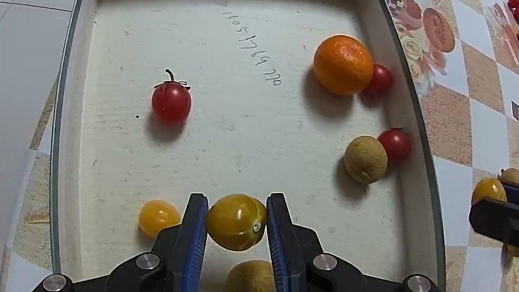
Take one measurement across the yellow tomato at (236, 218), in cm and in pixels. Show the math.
Physical span: about 2.2 cm
Opposite edges: (236, 193), (236, 251)
Apparent span = 251 - 193 = 58 px
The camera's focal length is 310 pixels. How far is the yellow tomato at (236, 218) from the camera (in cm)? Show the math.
Distance = focal length * physical span / apparent span = 310 * 2.2 / 58 = 11.8 cm
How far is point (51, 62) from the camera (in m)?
0.78
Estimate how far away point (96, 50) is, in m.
0.18
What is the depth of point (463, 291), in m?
0.17
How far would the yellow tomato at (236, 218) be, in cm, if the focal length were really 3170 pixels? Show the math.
Distance = focal length * physical span / apparent span = 3170 * 2.2 / 58 = 120.2 cm
